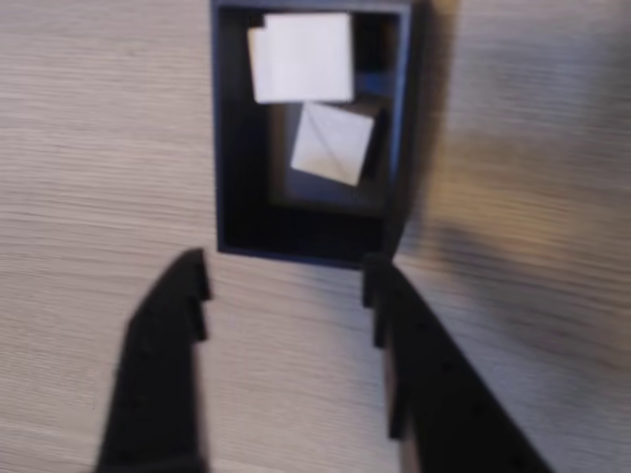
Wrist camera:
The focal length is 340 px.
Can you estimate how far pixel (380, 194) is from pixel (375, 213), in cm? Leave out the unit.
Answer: 1.1
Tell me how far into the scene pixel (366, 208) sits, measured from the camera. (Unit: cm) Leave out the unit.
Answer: 19.3
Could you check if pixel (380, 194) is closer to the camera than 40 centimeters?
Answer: Yes.
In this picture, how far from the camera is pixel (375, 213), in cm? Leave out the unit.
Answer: 19.2
